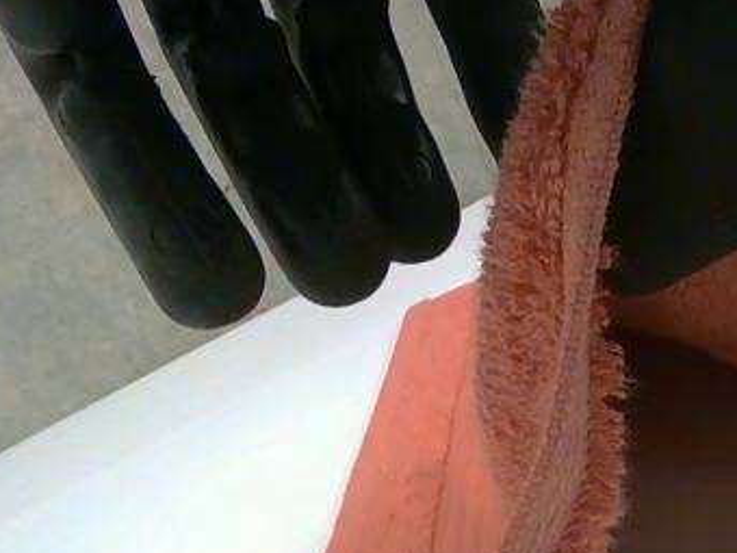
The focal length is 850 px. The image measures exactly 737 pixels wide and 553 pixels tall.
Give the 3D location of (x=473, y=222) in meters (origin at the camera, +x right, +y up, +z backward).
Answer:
(0.082, 0.042, -0.661)

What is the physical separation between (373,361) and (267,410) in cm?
6.6

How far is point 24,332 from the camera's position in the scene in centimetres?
65.3

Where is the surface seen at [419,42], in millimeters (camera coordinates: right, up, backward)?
(41, 185, -681)

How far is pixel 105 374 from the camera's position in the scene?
67.0 cm

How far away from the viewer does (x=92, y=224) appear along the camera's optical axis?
650 millimetres

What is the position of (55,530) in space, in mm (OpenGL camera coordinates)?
(-165, -135, -457)

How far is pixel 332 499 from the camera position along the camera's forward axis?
1.153 ft

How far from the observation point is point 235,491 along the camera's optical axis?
0.401 meters

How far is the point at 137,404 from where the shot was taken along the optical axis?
61.1cm

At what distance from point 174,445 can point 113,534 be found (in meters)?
0.081

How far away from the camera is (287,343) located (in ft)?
1.899

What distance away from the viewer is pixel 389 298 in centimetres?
56.4

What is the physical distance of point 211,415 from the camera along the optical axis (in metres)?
0.516
